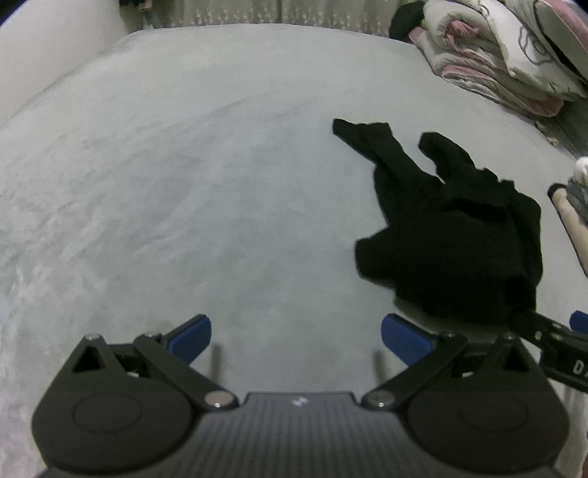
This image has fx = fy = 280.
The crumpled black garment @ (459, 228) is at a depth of 182 millimeters.
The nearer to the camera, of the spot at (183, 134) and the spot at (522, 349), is the spot at (522, 349).
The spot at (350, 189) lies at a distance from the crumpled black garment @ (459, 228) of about 122 millimeters.
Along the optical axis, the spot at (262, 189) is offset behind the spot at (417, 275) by 74 millimeters.
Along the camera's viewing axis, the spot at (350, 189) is 271 millimeters out.
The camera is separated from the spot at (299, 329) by 185 millimeters.
